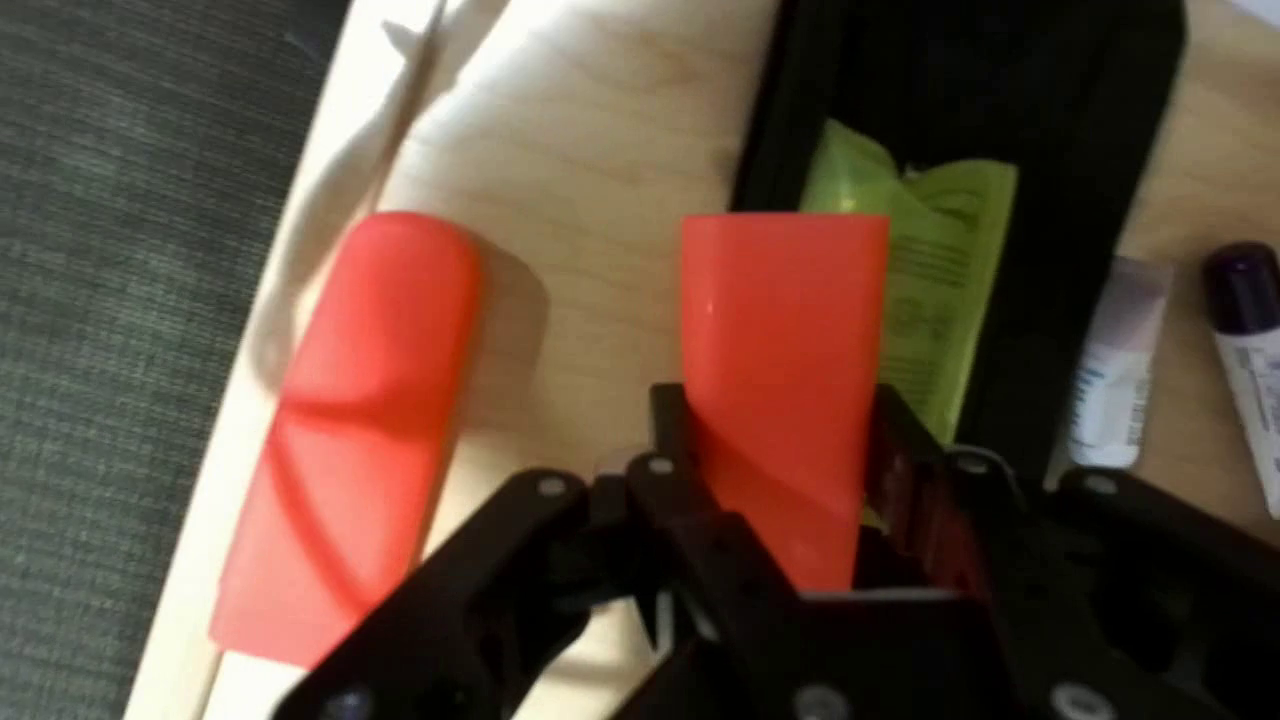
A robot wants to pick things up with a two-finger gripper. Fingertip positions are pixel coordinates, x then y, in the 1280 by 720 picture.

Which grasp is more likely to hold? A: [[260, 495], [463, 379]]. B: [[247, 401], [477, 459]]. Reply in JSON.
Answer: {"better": "B", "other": "too_narrow"}

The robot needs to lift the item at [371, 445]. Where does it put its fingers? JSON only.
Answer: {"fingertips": [[238, 389], [491, 474]]}

